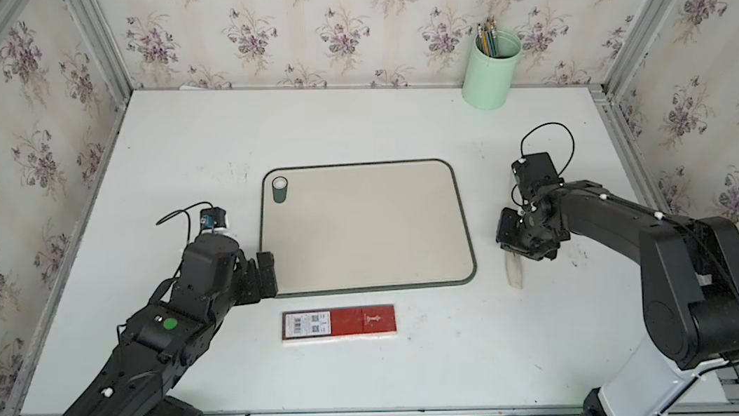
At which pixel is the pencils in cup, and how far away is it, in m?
(486, 39), 1.109 m
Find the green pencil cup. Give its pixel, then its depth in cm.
(487, 83), 114.4 cm
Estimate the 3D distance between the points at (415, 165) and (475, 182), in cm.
12.9
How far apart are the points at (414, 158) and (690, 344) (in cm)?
65.9
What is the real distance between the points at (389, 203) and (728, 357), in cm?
60.0
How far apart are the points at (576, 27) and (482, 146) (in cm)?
34.9
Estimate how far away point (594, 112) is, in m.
1.198
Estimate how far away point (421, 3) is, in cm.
111.0
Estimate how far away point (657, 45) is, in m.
1.126
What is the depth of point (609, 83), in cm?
125.4
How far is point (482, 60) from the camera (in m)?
1.101
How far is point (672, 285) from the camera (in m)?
0.485
